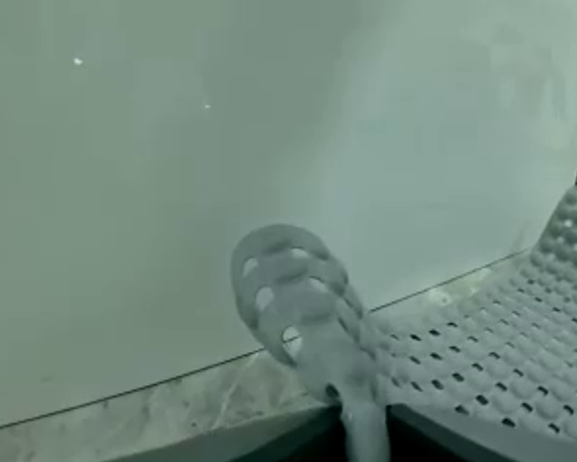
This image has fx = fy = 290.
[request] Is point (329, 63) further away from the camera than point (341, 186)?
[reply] No.
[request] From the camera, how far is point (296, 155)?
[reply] 217 millimeters.
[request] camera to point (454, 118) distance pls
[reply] 265 millimeters.
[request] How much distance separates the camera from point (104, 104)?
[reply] 163 millimeters.
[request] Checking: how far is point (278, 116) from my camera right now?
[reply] 202 millimeters.
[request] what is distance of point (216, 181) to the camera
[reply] 201 millimeters.
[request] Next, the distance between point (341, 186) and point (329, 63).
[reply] 96 millimeters.
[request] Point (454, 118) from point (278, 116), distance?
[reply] 191 millimeters.
